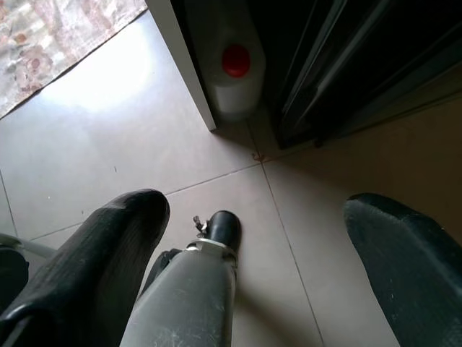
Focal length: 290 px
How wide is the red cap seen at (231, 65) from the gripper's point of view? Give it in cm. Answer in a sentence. From the image, the width of the red cap seen at (231, 65) is estimated at 4 centimeters.
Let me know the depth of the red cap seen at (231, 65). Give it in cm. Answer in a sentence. The camera sees the red cap seen at (231, 65) at a depth of 44 centimeters.
